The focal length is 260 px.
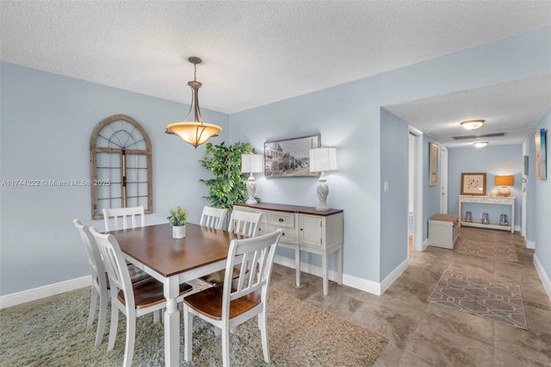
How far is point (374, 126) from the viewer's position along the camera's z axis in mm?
2865

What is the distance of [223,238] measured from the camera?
7.36 feet

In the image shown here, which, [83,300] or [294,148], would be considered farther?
[294,148]

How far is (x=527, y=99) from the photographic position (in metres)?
2.55

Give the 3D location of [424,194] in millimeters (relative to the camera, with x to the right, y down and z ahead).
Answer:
(2623, 190, 4555)

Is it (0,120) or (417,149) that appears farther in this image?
(417,149)

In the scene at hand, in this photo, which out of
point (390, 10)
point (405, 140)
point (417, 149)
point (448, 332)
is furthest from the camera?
point (417, 149)

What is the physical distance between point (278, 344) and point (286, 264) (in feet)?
5.80

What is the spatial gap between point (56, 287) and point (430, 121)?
5.03m

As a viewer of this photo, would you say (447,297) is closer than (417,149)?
Yes

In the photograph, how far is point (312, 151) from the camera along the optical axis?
3.11 metres

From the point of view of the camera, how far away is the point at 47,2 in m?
1.69

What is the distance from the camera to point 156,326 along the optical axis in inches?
86.7

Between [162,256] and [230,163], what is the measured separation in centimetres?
242

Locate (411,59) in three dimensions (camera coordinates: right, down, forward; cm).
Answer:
(132, -119, 249)

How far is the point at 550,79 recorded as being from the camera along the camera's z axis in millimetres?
2047

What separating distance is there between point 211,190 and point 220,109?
1389 mm

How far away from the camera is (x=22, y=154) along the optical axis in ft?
8.73

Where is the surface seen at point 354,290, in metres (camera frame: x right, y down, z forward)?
(0.91, 1.23, 2.97)

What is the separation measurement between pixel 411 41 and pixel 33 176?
12.8 ft

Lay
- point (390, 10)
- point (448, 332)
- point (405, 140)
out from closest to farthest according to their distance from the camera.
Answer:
point (390, 10) → point (448, 332) → point (405, 140)

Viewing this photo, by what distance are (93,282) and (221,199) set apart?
2.13 m

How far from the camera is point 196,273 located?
1.63m
